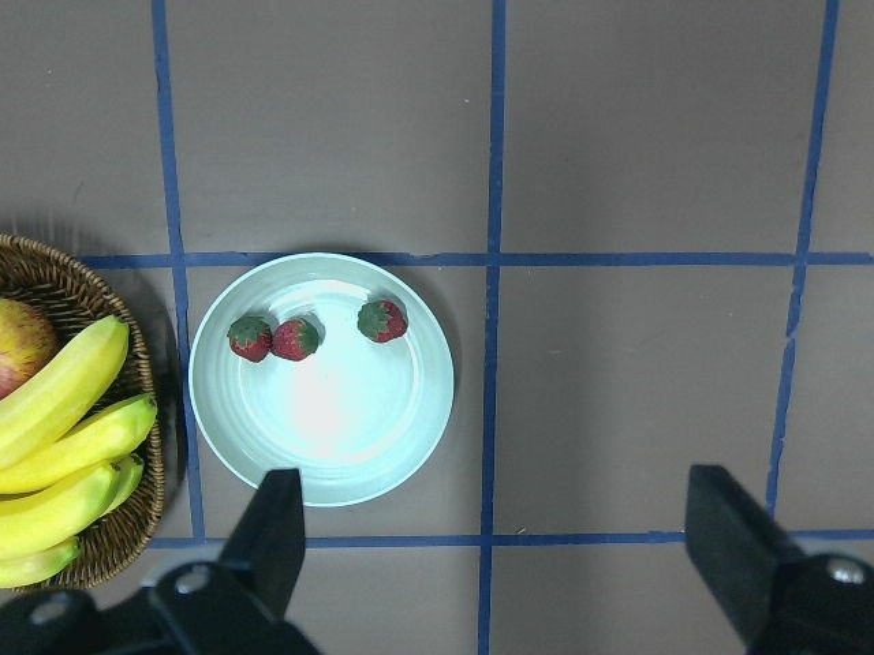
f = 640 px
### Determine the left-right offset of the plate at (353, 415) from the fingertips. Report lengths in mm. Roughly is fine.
94 millimetres left

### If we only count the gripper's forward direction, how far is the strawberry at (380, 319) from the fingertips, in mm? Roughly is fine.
304 millimetres

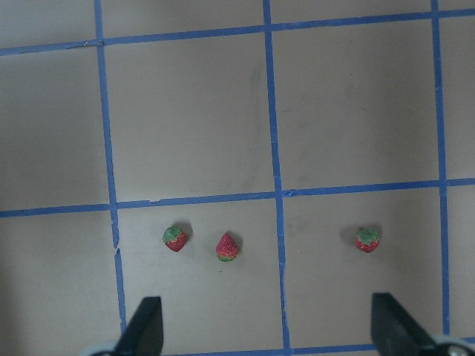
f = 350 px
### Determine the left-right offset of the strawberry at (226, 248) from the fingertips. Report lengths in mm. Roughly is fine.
32 millimetres left

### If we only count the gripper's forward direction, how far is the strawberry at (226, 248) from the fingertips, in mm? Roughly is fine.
316 millimetres

